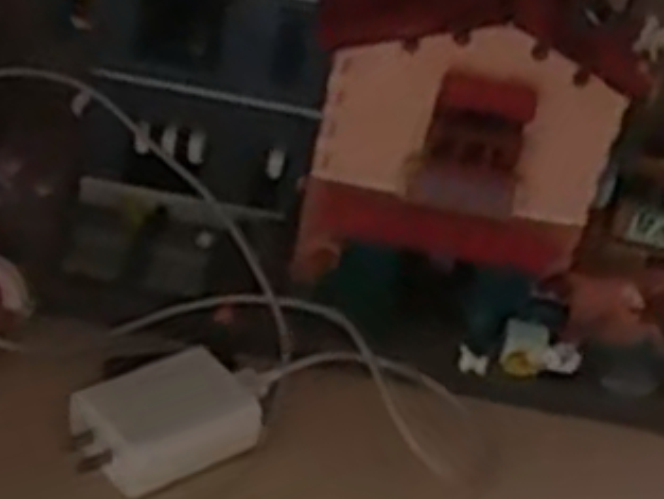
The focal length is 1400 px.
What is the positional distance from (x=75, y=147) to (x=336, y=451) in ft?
0.659

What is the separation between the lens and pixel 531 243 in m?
0.579

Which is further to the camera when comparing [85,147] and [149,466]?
[85,147]

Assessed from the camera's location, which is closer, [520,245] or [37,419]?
[37,419]

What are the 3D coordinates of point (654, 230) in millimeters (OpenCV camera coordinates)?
(137, -8, 608)

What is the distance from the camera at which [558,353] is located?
597 millimetres

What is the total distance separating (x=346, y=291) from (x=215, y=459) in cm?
10.3

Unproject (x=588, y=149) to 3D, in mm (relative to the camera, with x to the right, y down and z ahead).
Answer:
(100, -39, 558)

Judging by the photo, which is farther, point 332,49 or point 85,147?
point 85,147

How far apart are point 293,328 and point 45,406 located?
0.367ft

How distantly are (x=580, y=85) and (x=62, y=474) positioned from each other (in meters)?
0.245

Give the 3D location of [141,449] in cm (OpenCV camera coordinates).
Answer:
(-7.0, 7.4, 51.0)

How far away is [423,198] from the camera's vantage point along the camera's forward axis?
0.565m

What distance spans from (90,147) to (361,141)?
153 mm

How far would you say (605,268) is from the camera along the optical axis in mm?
617

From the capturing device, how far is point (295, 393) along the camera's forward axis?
56.4cm

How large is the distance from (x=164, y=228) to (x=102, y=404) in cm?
11.8

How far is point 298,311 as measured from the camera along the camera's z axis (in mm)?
586

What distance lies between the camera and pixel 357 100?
0.551 metres

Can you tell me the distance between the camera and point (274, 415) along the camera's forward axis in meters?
0.554

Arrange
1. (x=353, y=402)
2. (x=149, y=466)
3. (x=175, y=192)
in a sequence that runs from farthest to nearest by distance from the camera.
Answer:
(x=175, y=192) → (x=353, y=402) → (x=149, y=466)

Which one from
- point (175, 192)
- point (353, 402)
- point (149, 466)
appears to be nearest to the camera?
point (149, 466)

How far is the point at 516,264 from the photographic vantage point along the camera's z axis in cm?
58.7
